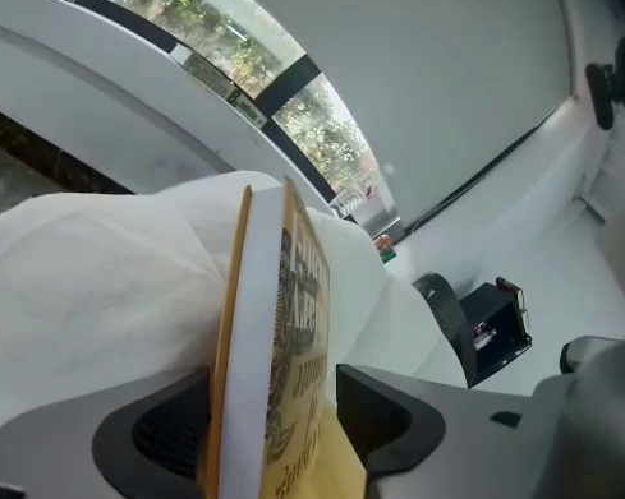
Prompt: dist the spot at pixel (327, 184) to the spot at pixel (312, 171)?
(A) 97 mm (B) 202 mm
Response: (A) 97 mm

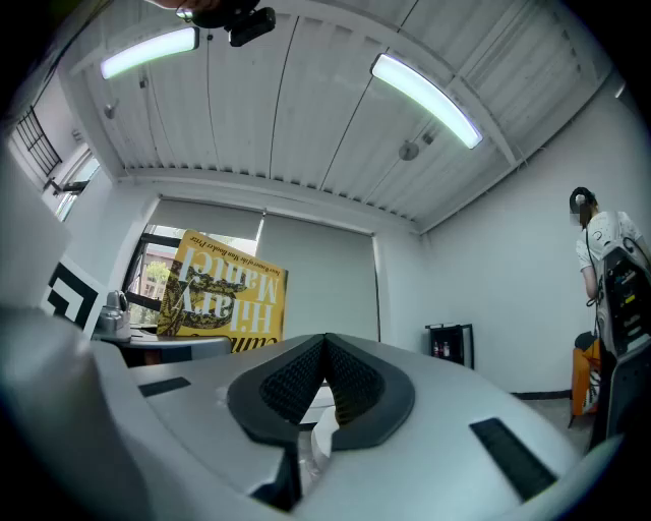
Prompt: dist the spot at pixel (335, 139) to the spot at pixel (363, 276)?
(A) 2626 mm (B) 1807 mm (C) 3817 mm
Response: (B) 1807 mm

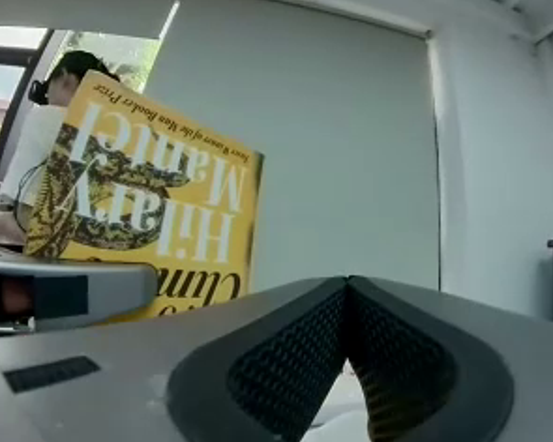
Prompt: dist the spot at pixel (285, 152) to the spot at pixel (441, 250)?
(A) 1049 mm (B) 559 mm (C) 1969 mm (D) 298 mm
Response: (A) 1049 mm

